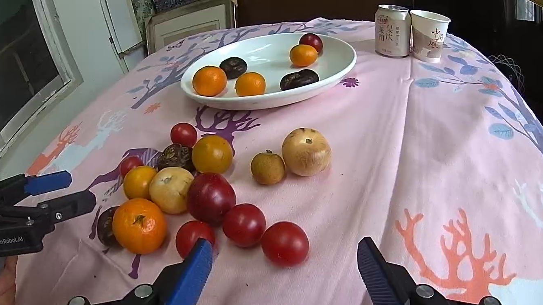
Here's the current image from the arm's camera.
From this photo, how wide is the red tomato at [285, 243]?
0.030 m
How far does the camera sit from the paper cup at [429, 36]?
0.311 m
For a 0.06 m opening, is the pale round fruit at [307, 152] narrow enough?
Yes
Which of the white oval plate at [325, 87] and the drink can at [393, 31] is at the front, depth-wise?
The white oval plate
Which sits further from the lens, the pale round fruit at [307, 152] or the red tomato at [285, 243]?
The pale round fruit
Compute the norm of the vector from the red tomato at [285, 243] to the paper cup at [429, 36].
0.390 m
